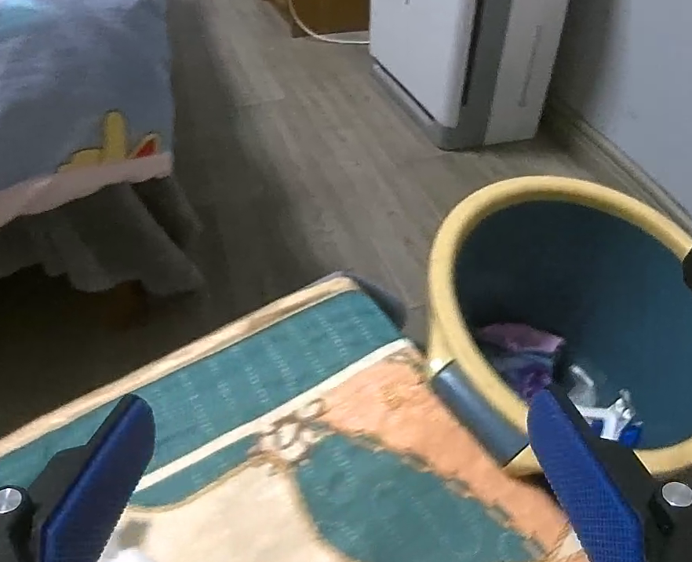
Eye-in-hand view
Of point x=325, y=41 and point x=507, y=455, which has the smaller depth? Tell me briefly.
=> I'd say point x=507, y=455.
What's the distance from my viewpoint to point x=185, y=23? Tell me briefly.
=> It's about 1.358m away.
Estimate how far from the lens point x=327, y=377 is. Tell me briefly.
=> Depth: 0.289m.
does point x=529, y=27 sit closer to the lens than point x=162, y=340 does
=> no
